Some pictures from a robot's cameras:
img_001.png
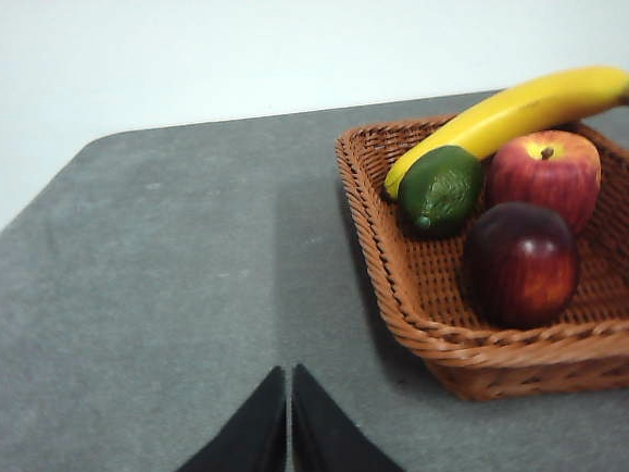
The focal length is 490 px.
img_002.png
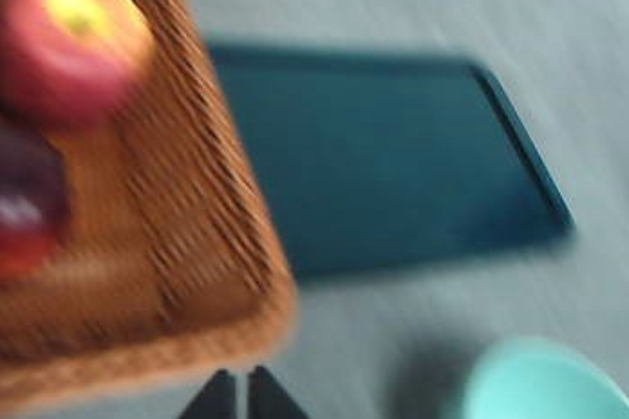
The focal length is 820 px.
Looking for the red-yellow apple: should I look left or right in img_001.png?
right
